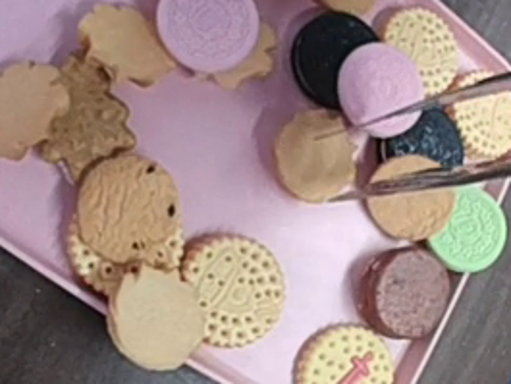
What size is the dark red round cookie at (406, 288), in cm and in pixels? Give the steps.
True span ≈ 4.3 cm
Opposite edges: (390, 336), (420, 248)
Span in pixels = √((420 − 390)² + (336 − 248)²) = 93 px
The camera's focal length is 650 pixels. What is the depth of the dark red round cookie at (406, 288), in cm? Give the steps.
Distance from the camera = focal length × true span ÷ span in pixels = 650 × 4.3 ÷ 93 = 30.1 cm
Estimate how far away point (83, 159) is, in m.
0.25
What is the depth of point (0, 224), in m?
0.25
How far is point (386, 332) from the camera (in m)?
0.29
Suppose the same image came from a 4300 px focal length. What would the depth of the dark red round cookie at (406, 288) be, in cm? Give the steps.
Distance from the camera = focal length × true span ÷ span in pixels = 4300 × 4.3 ÷ 93 = 198.8 cm
